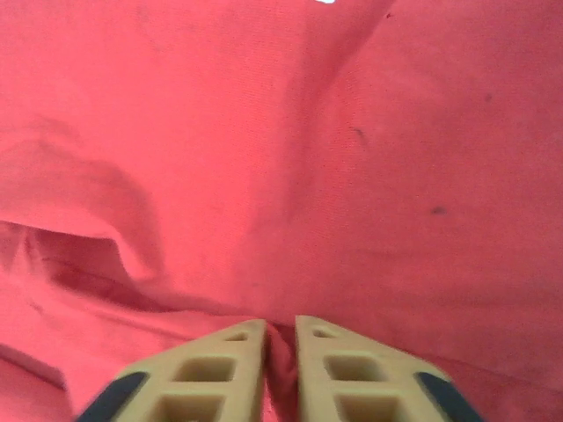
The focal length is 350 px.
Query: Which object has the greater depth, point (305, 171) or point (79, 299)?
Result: point (79, 299)
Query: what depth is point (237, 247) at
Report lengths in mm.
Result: 101 millimeters
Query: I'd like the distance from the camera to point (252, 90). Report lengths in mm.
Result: 95 millimeters
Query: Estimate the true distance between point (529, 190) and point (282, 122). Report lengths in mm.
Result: 61 millimeters
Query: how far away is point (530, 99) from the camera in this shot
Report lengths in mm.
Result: 75 millimeters
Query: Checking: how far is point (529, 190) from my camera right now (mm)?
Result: 79 millimeters
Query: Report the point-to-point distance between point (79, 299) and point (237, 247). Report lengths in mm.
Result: 61 millimeters
